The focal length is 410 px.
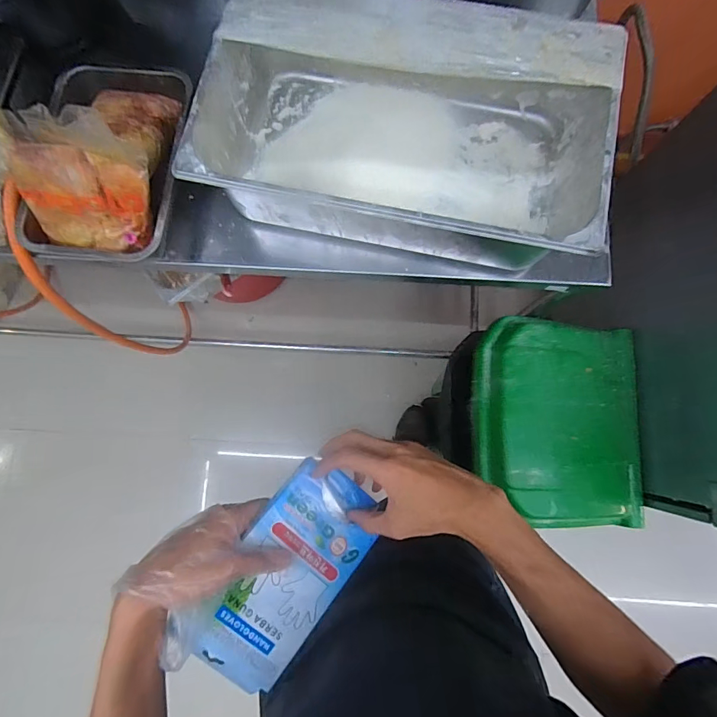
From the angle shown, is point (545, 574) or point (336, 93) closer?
point (545, 574)

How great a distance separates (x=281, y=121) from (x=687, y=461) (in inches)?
36.58

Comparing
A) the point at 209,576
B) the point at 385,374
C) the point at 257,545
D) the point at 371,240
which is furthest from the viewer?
the point at 385,374

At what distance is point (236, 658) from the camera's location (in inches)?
15.45

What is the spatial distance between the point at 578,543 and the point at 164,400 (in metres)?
2.026

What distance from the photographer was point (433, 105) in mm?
682

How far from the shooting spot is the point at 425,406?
4.365 ft

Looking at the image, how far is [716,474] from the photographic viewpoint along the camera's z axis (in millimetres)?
690

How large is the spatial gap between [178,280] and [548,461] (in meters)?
0.845

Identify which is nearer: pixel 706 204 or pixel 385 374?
pixel 706 204

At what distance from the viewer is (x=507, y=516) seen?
38.8 cm

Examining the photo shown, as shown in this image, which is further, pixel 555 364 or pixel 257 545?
pixel 555 364

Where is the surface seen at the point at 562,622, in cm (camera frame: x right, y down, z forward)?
(17.5, 22.7, 35.5)

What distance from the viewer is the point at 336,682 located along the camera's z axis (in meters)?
0.375

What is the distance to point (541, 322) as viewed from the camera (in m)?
0.770

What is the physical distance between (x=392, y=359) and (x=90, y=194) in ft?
3.881

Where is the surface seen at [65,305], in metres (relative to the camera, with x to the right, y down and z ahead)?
(-0.513, -0.093, 0.724)

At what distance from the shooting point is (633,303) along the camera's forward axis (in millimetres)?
876

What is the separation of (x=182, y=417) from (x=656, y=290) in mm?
2091

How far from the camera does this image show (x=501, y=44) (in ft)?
1.760

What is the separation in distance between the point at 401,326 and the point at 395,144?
1045mm

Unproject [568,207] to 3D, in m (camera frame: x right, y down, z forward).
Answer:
(0.294, -0.211, 0.577)

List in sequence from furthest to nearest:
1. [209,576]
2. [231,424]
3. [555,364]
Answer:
[231,424] > [555,364] > [209,576]
